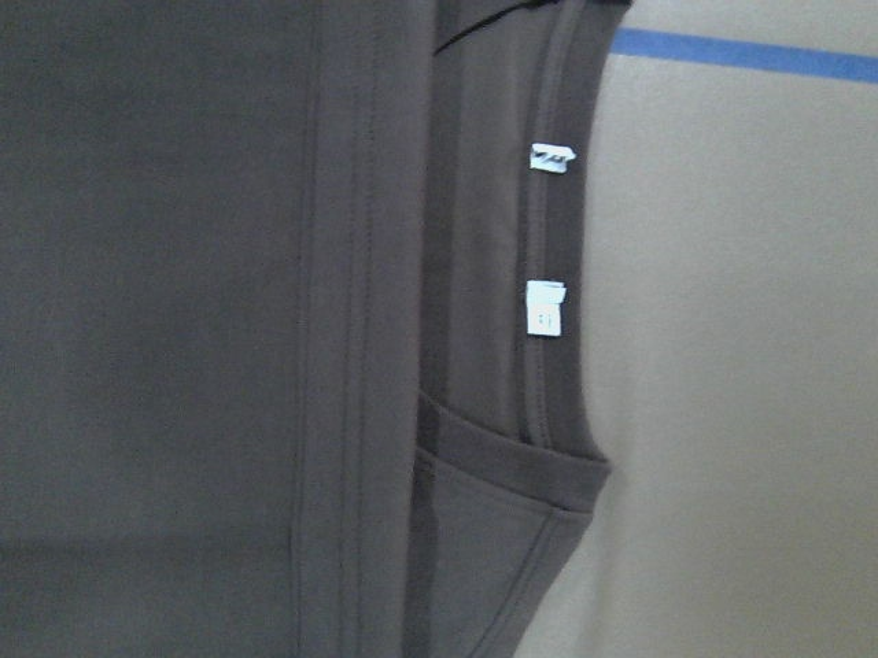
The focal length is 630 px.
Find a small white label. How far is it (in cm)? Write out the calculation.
Location: (543, 298)
Edge pixels: (543, 334), (546, 281)
Span in the image = sqrt((546 - 543)^2 + (334 - 281)^2) = 53 px
Real span: about 1.9 cm
Distance from the camera = focal length * real span / span in the image = 630 * 1.9 / 53 = 22.6 cm
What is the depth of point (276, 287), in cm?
21.8
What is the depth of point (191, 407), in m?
0.215
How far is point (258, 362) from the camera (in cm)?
21.8
